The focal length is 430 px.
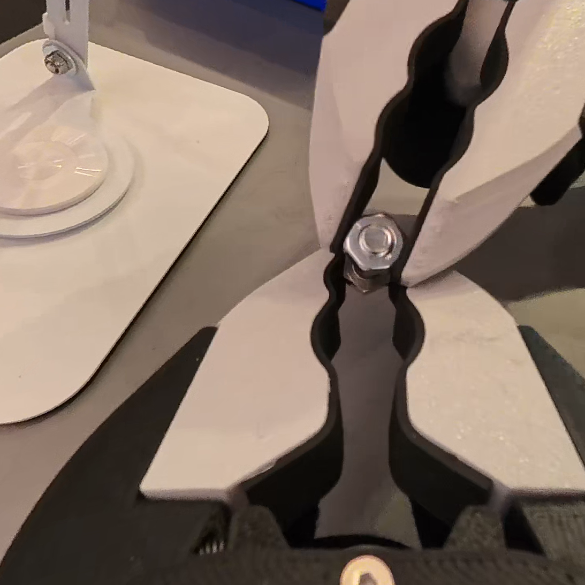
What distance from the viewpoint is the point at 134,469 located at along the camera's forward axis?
7.1 centimetres

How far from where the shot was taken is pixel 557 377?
73mm

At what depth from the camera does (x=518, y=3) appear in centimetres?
10.2

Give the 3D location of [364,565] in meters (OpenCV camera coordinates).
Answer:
(0.009, 0.032, 0.051)

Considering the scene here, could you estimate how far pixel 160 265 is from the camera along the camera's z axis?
226 mm

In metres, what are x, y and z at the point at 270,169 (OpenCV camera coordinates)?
(-0.010, -0.074, 0.267)

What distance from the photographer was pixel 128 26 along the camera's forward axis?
0.337 m

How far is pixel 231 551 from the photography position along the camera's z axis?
0.055m

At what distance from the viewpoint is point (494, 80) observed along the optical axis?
97mm

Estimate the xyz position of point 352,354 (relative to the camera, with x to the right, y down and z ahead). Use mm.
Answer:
(31, 29, 204)

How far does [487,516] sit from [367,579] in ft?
0.060

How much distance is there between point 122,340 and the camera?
209mm

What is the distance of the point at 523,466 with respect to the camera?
0.199 ft
